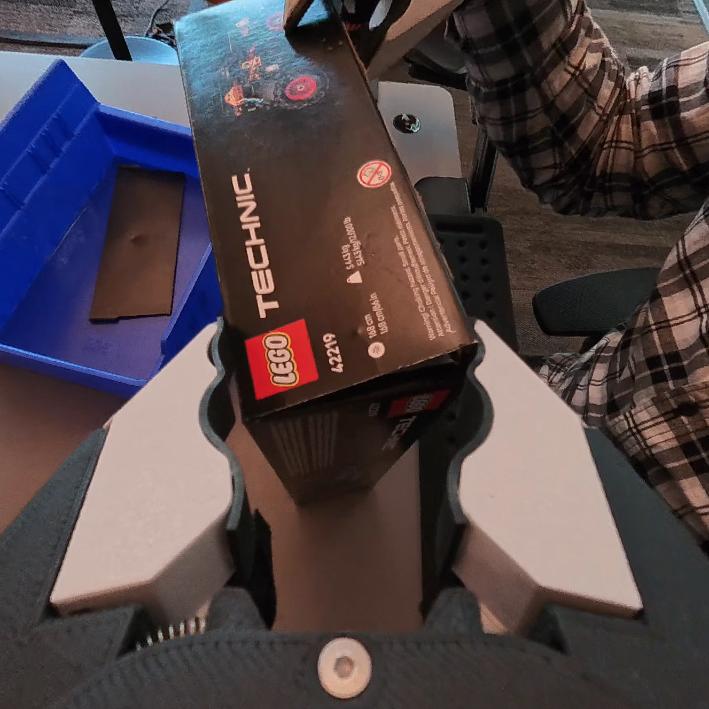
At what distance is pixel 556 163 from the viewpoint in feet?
1.32

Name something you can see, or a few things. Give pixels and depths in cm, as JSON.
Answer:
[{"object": "long black box", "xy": [312, 217], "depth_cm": 14.3}, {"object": "blue bin", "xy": [1, 244], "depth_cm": 38.3}, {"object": "plaid sleeve", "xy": [584, 106], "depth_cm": 36.7}]

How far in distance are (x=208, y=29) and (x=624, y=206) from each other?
1.339 ft

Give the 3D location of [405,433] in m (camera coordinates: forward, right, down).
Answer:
(0.183, 0.021, 0.034)

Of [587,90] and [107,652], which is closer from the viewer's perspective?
[107,652]

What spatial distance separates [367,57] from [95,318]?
13.71 inches

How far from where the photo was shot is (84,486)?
7.4 cm

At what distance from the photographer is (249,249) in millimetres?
141

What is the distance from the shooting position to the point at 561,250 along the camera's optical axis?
4.703 ft

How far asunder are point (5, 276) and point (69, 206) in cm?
10.0

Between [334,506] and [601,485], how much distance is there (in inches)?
12.26

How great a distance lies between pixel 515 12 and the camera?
304 millimetres

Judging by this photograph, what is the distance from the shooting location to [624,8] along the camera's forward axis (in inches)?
80.17

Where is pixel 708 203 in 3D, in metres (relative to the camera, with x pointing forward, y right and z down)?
(0.349, 0.278, -0.117)

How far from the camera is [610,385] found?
41.7 cm

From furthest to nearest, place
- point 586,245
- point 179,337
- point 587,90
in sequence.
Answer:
point 586,245 > point 587,90 > point 179,337

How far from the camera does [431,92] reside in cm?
58.6

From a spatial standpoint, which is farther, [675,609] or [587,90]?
[587,90]
